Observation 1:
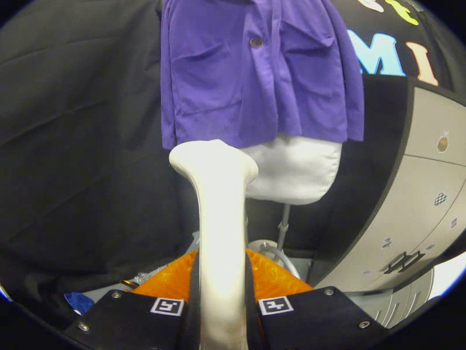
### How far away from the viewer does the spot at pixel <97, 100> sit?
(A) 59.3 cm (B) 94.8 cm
A

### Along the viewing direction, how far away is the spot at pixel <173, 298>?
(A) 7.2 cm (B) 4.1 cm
A

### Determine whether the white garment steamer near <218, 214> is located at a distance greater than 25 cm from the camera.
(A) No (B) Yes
A

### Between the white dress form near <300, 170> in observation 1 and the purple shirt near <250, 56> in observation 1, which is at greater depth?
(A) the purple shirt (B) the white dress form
B

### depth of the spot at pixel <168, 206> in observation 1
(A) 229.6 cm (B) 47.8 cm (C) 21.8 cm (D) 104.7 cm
D

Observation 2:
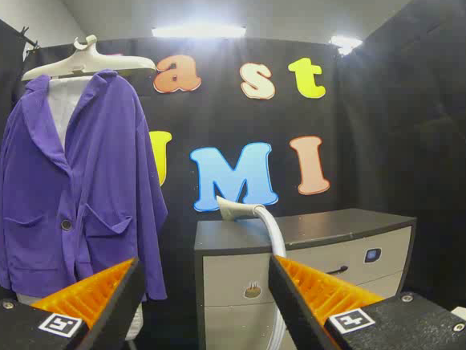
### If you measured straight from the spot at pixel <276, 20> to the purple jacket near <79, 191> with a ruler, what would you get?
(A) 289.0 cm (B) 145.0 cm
A

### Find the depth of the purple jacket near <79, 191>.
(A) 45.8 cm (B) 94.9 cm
A

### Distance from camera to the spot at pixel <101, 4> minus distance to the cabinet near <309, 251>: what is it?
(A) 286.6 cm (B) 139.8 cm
B

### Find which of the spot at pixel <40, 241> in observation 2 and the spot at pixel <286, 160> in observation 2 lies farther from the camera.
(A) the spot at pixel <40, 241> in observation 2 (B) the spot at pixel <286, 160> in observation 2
B

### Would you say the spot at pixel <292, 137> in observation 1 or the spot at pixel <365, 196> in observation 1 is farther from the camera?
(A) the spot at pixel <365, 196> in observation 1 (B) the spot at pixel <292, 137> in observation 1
A

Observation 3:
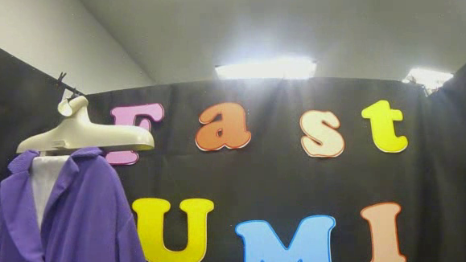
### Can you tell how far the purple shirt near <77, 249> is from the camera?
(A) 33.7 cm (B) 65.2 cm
A

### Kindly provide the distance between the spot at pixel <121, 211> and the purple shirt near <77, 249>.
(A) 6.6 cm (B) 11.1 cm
B

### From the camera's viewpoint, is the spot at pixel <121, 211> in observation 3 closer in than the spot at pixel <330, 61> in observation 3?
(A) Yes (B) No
A

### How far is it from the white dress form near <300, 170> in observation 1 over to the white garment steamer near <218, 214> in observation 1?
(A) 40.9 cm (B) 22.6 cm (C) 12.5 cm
B

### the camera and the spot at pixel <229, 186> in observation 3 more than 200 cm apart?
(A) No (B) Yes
A

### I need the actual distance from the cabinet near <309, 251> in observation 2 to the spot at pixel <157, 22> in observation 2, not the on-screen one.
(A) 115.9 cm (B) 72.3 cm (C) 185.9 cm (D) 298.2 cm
D

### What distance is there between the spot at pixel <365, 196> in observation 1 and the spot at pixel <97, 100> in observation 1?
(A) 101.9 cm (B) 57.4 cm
A

